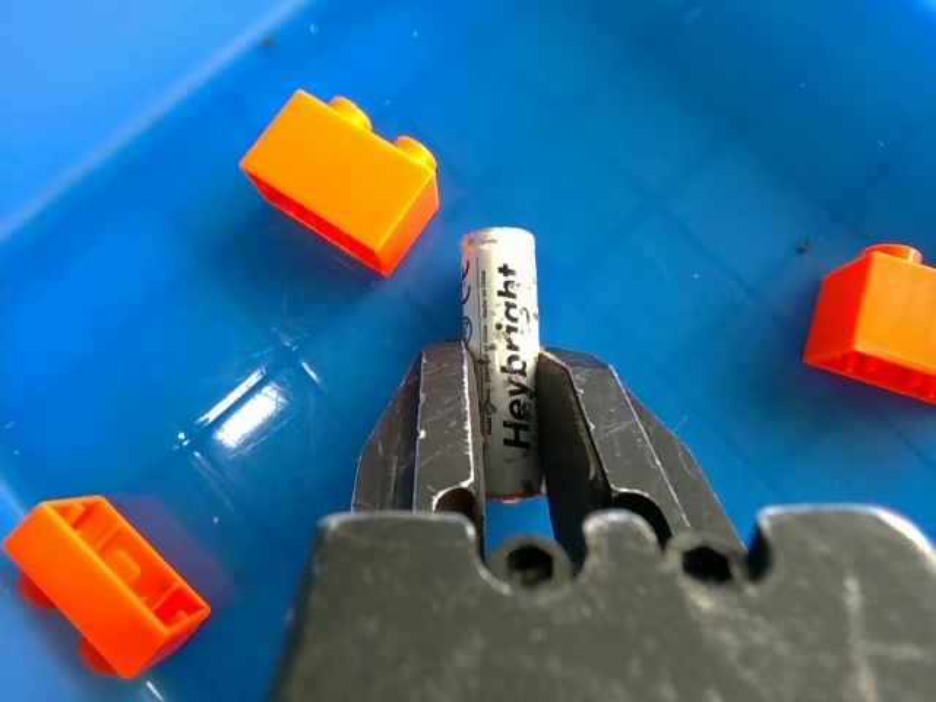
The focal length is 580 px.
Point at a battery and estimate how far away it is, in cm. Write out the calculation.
Position in the image: (502, 353)
Opposite edges: (497, 227), (509, 497)
Span in the image = √((509 − 497)² + (497 − 227)²) = 270 px
Real span ≈ 4.7 cm
Distance from the camera = focal length × real span ÷ span in the image = 580 × 4.7 ÷ 270 = 10.1 cm
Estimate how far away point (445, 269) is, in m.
0.120
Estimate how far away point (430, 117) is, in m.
0.127
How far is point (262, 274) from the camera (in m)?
0.120
